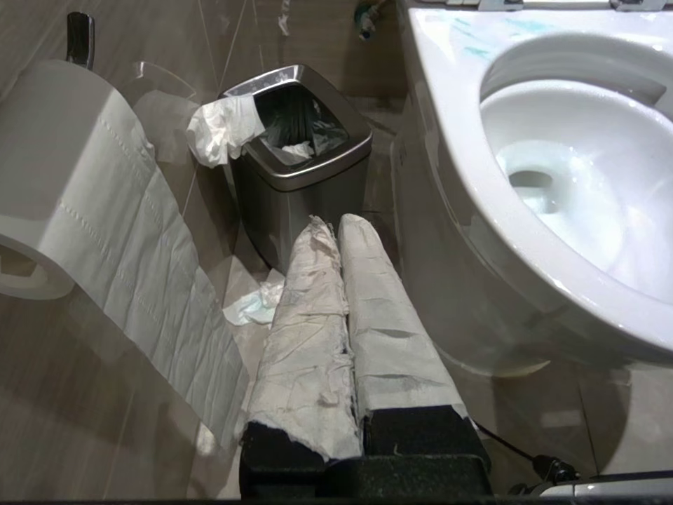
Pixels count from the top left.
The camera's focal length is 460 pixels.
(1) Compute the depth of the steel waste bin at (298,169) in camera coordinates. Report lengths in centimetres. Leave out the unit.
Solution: 63.2
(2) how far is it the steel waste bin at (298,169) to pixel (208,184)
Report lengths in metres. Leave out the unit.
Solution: 0.186
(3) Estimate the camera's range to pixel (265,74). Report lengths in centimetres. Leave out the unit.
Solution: 73.7
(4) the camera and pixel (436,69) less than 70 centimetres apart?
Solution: yes
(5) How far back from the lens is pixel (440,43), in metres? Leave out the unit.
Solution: 0.582
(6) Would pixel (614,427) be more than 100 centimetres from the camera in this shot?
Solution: no
